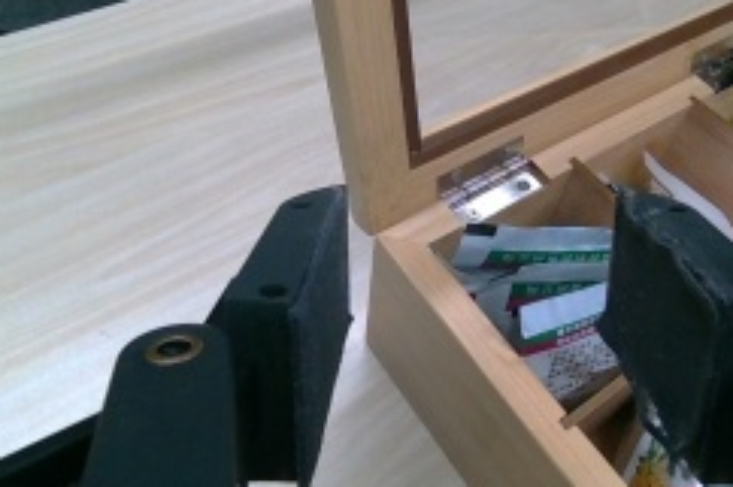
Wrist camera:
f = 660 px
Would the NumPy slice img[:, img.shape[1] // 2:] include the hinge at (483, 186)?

yes

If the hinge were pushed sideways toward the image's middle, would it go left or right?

left

